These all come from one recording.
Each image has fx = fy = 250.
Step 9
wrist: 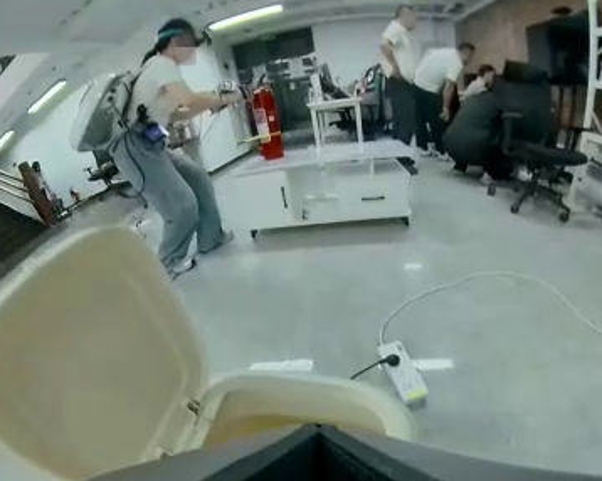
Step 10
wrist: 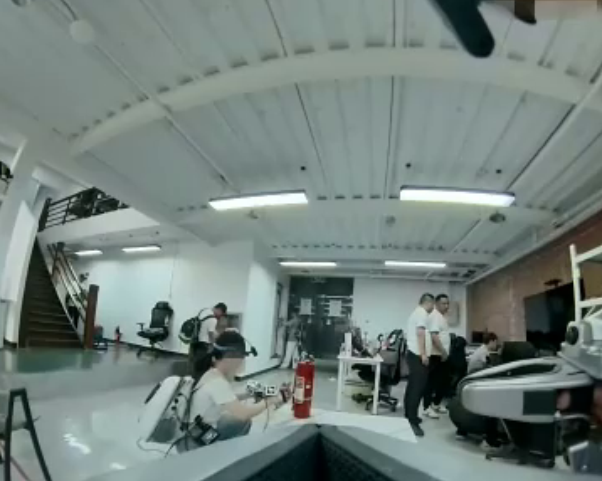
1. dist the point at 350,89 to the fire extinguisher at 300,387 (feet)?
Roughly 7.6 feet.
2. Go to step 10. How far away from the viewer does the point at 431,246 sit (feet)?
About 15.5 feet from the camera.
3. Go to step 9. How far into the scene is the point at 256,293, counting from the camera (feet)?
Approximately 3.7 feet.
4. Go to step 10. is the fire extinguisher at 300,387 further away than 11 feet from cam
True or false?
false
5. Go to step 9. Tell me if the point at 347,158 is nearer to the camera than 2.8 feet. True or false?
false
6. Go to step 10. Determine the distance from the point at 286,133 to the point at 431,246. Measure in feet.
Just about 11.9 feet.
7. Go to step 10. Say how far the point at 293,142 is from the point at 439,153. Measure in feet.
About 4.9 feet, straight-line.
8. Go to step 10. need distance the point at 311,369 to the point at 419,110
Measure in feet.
Best guess: 7.5 feet.
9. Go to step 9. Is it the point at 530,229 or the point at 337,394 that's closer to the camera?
Closer: the point at 337,394
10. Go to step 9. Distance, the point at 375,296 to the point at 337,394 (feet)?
2.6 feet or so.
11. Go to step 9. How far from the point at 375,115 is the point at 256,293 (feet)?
~9.7 feet
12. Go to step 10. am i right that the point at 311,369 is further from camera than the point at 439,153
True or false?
false
